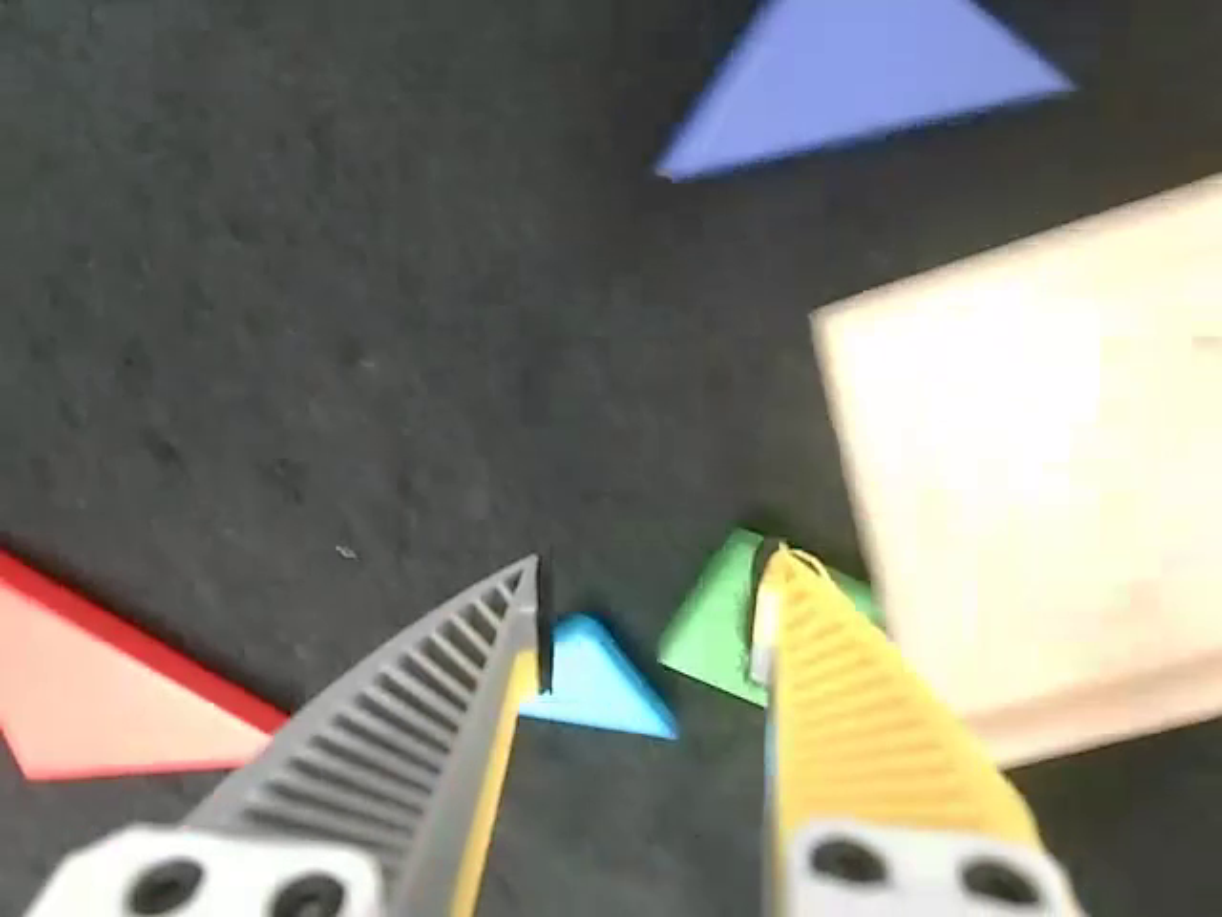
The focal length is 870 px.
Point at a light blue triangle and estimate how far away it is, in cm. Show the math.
Pixel: (592, 681)
Endpoints: (598, 729), (614, 625)
Apparent size = √((614 - 598)² + (729 - 625)²) = 105 px
Actual size ≈ 2.4 cm
Depth = focal length × actual size / apparent size = 870 × 2.4 / 105 = 19.9 cm
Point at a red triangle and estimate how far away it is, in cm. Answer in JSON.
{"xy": [94, 688], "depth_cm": 19.3}
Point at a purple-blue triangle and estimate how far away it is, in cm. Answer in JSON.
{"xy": [862, 77], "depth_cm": 13.3}
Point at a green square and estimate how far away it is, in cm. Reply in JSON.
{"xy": [718, 602], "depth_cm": 18.3}
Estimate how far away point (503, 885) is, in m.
0.224
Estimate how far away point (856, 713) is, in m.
0.098
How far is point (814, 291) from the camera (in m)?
0.157
